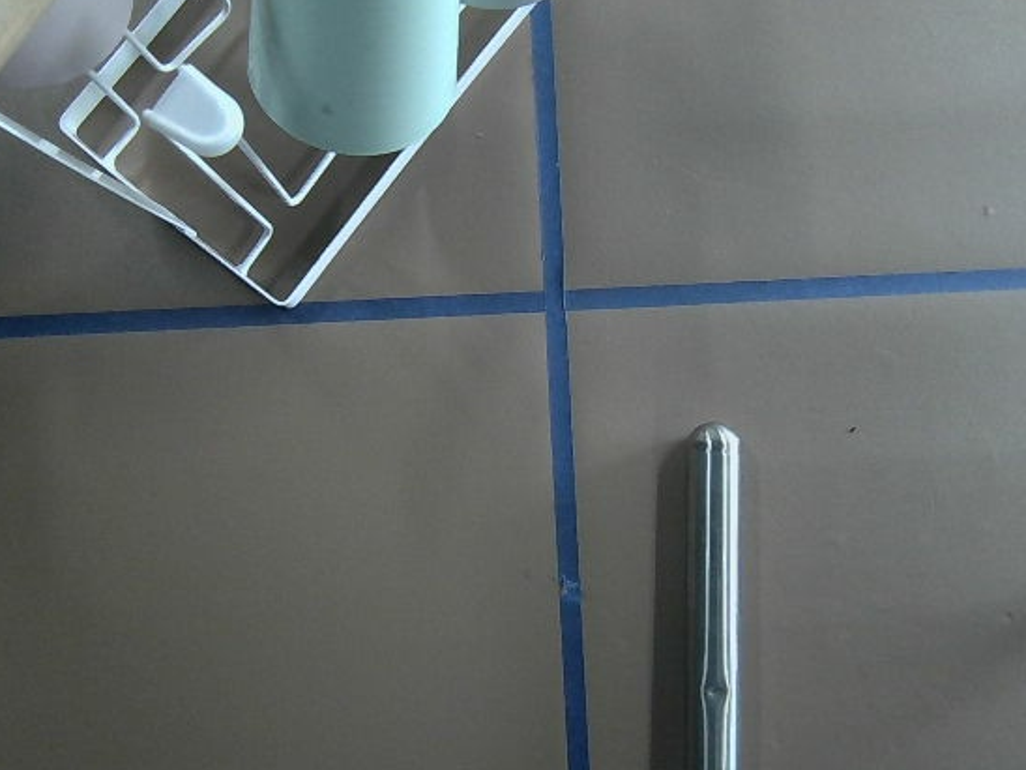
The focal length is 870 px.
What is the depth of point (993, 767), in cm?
40.8
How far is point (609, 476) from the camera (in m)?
0.404
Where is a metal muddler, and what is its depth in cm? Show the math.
Location: (714, 684)
Opposite edges: (689, 634), (736, 634)
Size in the image = 736 - 689 = 47 px
True size ≈ 2.1 cm
Depth = focal length × true size / size in the image = 870 × 2.1 / 47 = 38.9 cm
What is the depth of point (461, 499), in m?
0.402
